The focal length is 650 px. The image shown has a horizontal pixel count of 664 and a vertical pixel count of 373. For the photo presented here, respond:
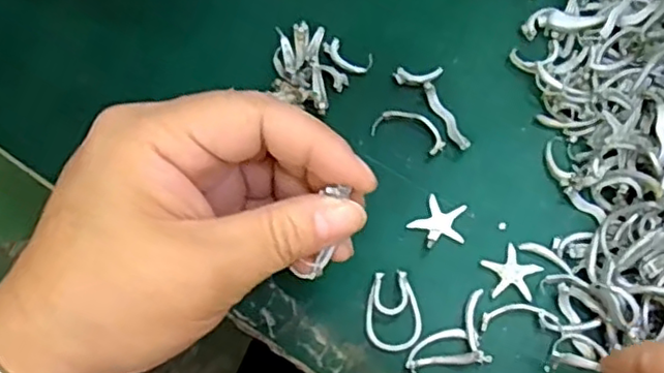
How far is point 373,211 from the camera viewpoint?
11.00 inches

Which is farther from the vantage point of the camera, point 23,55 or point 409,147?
point 23,55

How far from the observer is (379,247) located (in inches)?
10.80

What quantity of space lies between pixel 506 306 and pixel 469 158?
0.216ft

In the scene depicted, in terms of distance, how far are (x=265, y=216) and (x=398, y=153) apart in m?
0.096

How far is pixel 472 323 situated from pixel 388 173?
0.243 ft

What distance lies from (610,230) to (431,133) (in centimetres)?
8.6

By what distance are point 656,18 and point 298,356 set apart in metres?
0.206

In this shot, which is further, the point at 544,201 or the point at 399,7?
the point at 399,7

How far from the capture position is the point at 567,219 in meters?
0.267

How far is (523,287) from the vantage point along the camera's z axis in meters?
0.260

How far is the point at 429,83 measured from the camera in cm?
28.6

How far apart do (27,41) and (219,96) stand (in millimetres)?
164

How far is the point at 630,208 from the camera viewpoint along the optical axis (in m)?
0.251

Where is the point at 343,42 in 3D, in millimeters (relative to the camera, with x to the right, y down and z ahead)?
(8, -63, 300)

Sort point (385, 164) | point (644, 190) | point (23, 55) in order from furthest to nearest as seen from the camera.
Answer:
1. point (23, 55)
2. point (385, 164)
3. point (644, 190)

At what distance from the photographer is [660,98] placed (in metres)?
0.260

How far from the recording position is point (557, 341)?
0.252 metres

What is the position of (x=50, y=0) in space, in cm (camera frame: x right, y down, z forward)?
(-12.2, -8.1, 32.5)

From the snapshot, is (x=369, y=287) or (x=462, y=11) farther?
(x=462, y=11)

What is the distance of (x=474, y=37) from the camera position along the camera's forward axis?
0.295 m

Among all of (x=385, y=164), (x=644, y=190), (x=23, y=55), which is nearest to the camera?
(x=644, y=190)

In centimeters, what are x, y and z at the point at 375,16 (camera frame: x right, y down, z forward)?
(2.2, -7.6, 30.3)
